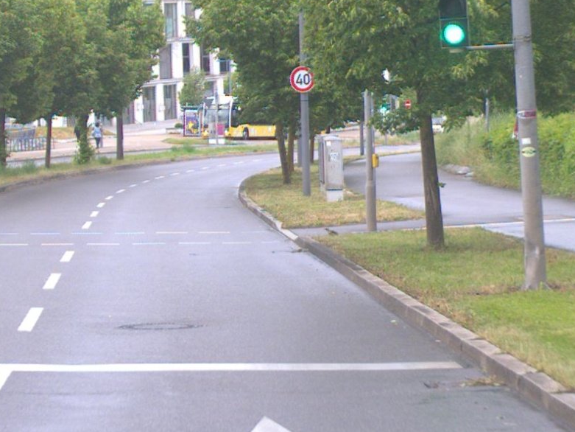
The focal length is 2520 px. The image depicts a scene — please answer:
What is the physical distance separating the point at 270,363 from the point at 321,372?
395mm

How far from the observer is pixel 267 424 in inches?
511

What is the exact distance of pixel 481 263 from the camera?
26166 millimetres

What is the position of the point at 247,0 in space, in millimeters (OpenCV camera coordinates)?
(-1065, -5648, 66560)

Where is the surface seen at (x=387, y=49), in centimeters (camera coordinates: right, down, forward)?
(116, -191, 2928)

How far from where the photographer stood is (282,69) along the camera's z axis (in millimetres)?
67308

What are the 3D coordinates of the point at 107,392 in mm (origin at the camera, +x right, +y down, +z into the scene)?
(-1059, 1027, 14813)

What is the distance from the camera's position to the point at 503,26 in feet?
96.3

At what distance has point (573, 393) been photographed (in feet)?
46.4

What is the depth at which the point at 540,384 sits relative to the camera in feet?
49.5

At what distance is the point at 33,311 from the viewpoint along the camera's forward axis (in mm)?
20953

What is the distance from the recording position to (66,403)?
1402 cm

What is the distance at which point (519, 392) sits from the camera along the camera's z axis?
48.7 ft
